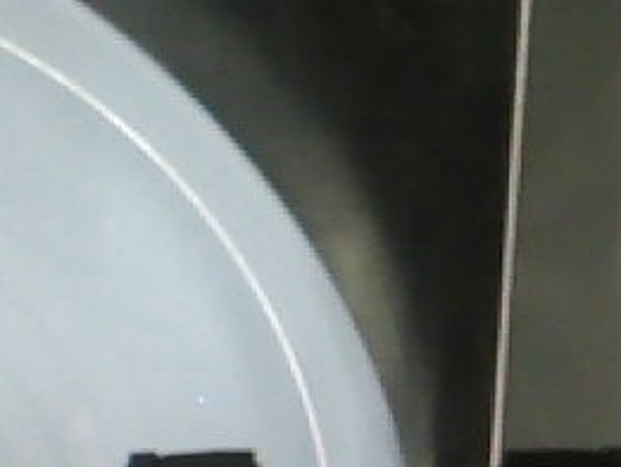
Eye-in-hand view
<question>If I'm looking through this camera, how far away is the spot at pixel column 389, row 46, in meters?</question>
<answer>0.148 m.</answer>
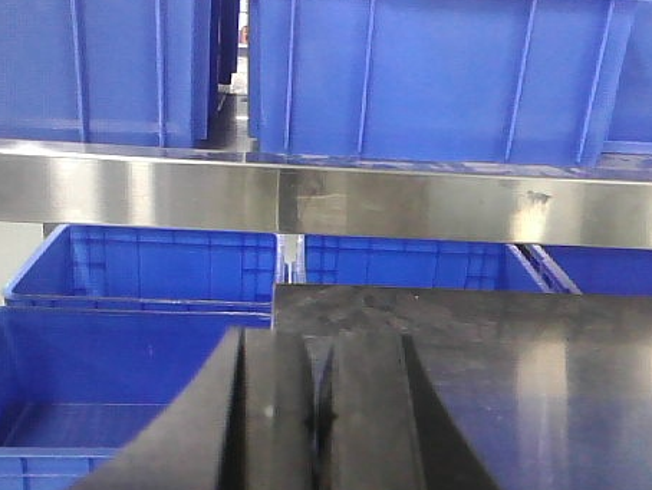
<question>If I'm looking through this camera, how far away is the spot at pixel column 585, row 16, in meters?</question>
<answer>0.584 m.</answer>
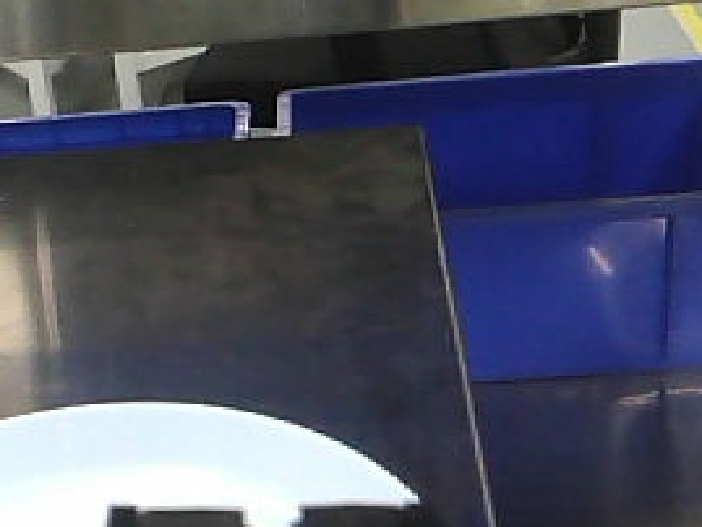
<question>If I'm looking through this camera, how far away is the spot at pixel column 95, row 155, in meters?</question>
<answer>0.573 m.</answer>
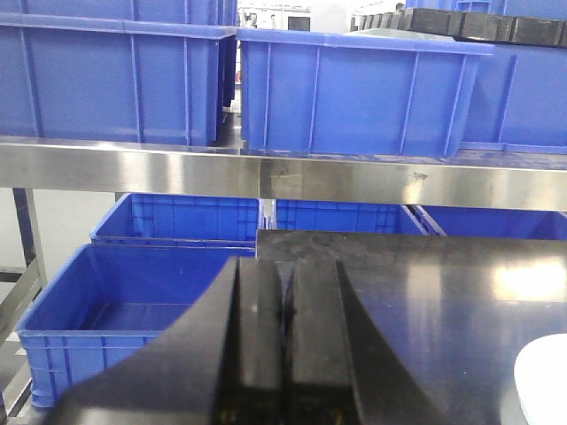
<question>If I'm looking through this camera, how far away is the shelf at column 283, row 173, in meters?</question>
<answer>0.570 m.</answer>
